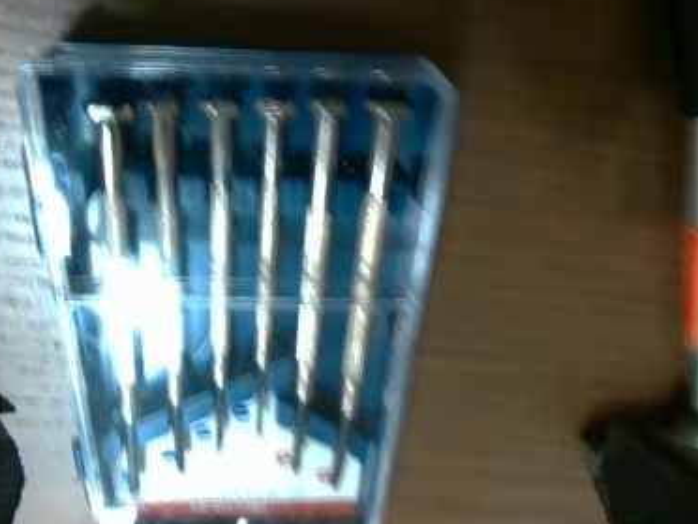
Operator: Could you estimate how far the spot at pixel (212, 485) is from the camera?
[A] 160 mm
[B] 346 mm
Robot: [A] 160 mm
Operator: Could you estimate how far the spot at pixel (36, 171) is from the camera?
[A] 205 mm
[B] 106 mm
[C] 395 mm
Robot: [B] 106 mm
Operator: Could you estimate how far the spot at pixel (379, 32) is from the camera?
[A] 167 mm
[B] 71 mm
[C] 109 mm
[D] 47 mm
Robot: [C] 109 mm
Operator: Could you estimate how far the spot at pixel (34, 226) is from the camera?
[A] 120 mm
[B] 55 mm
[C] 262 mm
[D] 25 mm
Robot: [A] 120 mm
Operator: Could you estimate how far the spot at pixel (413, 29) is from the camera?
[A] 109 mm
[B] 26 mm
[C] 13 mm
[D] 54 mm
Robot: [A] 109 mm
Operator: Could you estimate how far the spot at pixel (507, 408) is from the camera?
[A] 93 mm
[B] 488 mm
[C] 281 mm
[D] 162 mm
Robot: [D] 162 mm
